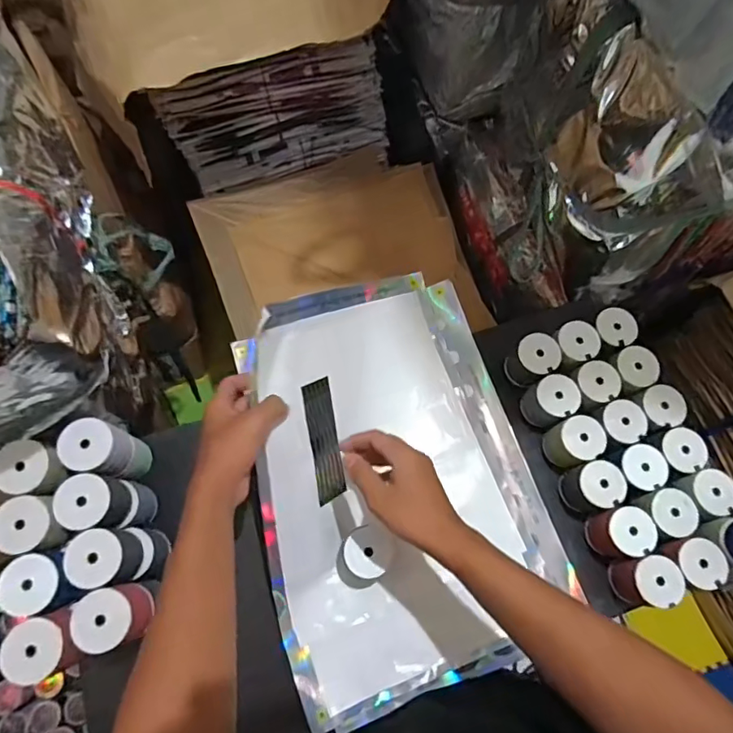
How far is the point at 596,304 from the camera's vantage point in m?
0.75

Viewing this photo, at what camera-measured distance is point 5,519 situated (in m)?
0.51

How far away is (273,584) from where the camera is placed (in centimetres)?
58.4

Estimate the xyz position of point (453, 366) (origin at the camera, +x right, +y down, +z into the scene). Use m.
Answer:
(0.122, -0.001, 0.714)

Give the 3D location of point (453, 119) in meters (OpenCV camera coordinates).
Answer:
(0.157, -0.444, 0.919)

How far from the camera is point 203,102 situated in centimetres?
79.8

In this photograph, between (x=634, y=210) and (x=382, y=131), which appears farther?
(x=382, y=131)

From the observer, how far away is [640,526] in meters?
0.59

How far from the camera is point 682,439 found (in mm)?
627

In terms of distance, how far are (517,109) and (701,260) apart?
1.250 feet

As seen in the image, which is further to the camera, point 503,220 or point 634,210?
point 503,220

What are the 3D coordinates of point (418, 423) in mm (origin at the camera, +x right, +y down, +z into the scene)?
(70, 78, 691)

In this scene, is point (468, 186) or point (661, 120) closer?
point (661, 120)

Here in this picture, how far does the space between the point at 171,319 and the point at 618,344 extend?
88.1 cm

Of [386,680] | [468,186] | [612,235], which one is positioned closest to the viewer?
[386,680]

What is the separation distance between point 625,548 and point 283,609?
39.9 cm

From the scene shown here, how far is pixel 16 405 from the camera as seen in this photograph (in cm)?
48.8

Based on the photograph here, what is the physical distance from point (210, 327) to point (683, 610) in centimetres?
141.0

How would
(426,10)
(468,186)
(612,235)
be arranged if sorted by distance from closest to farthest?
(612,235) → (426,10) → (468,186)

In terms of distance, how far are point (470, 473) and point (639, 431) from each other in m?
0.21

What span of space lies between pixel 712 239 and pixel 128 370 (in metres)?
0.86

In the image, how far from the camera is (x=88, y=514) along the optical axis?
516 millimetres

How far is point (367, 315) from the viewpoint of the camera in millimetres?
708
